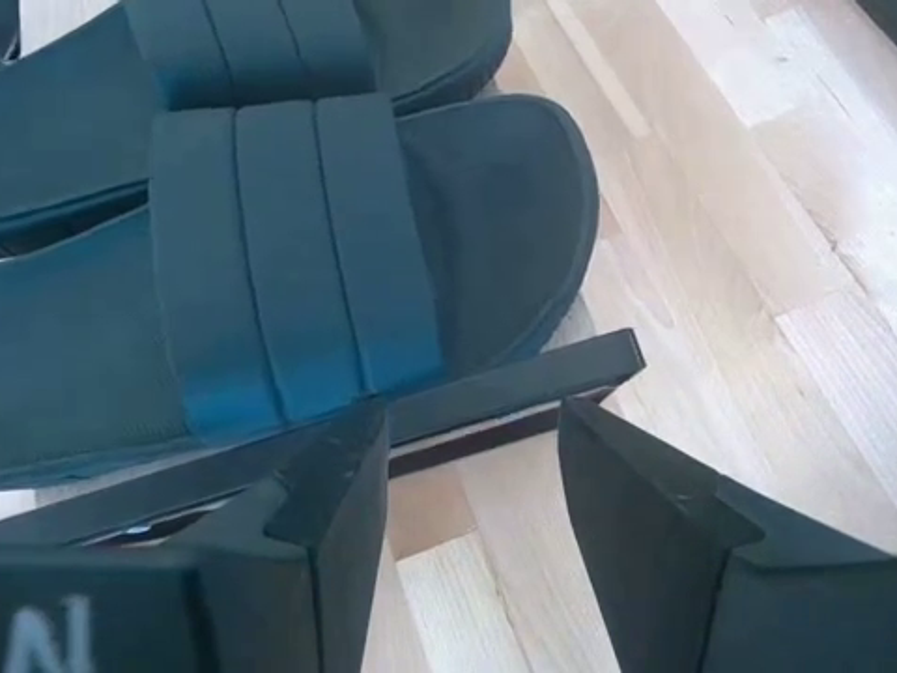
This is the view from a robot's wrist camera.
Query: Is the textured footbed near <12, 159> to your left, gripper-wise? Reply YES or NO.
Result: YES
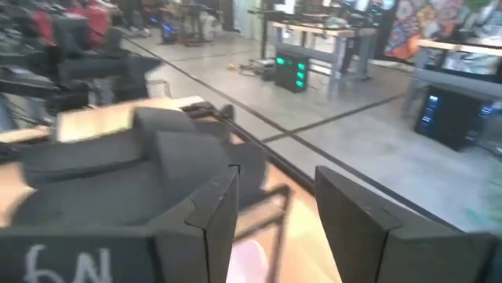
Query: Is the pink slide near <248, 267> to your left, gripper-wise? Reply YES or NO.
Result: YES
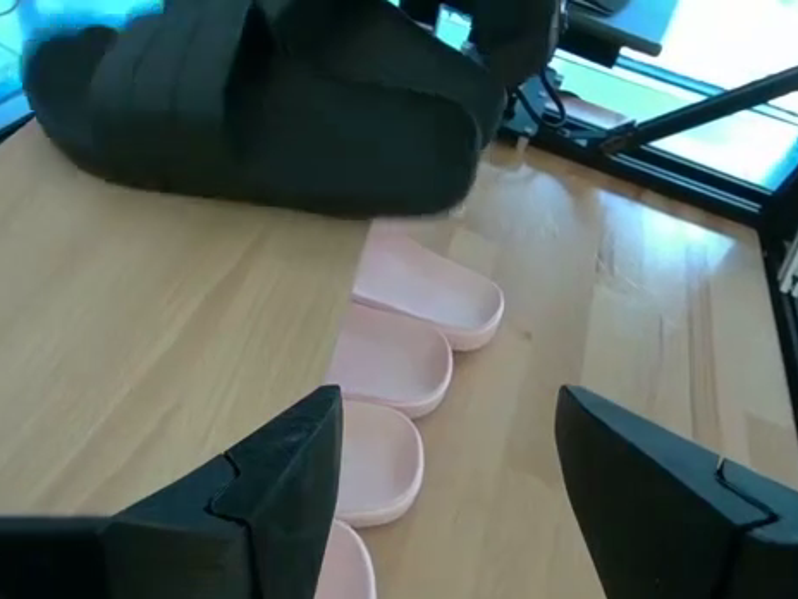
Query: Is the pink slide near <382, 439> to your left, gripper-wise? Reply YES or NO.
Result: YES
